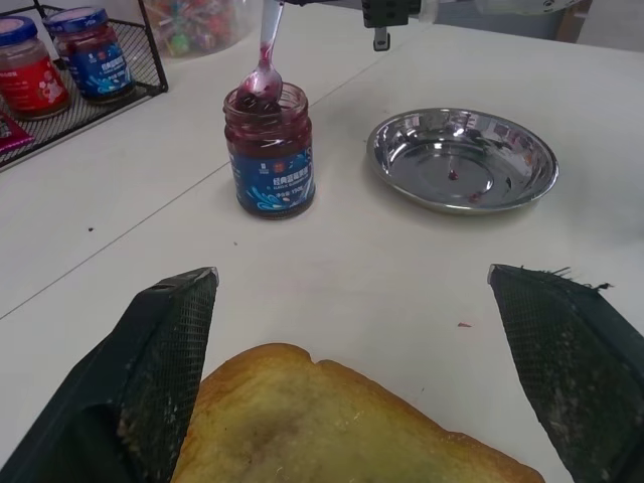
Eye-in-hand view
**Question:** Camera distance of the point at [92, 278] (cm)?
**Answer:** Somewhere near 25.5cm.

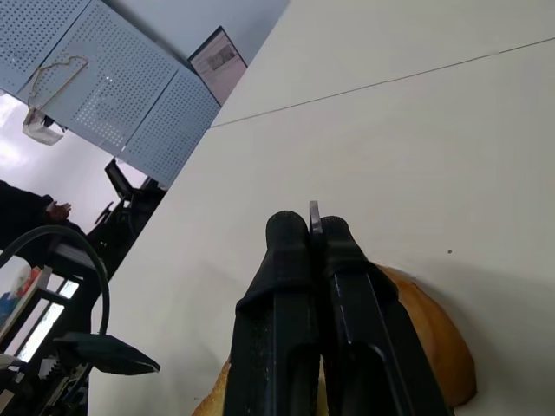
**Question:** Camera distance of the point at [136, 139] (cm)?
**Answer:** Somewhere near 135.6cm.

